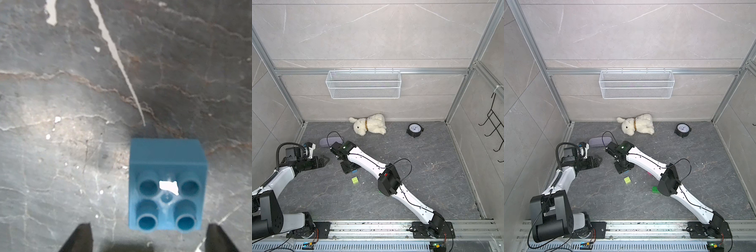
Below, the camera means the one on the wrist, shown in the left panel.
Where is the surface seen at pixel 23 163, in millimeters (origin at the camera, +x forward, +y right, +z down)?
(122, -48, 16)

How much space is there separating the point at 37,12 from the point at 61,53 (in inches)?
0.64

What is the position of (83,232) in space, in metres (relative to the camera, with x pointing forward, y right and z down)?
(0.093, -0.015, 0.035)

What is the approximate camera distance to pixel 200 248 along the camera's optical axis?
0.138 metres

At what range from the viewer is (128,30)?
93 millimetres

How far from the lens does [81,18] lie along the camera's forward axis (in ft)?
0.303

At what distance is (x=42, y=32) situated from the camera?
9.6 centimetres

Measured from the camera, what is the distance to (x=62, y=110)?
10.9 cm

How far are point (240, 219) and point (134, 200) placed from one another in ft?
0.216

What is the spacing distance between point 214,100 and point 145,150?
37 millimetres

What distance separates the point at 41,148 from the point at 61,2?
61 millimetres

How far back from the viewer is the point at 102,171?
0.397 ft

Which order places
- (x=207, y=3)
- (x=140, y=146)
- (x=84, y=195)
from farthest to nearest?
(x=84, y=195), (x=140, y=146), (x=207, y=3)

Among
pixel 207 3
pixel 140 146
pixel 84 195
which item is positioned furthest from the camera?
pixel 84 195

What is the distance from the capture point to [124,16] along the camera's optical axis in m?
0.091

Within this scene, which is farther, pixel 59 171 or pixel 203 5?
pixel 59 171

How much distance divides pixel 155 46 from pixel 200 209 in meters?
0.067

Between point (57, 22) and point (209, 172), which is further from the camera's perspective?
point (209, 172)

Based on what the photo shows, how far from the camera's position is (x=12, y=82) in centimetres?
10.5

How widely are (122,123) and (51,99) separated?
0.032m

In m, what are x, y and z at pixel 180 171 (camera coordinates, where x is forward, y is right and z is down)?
(0.096, 0.022, 0.016)

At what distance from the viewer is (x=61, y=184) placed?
12.5 centimetres

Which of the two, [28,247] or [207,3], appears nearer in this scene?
[207,3]
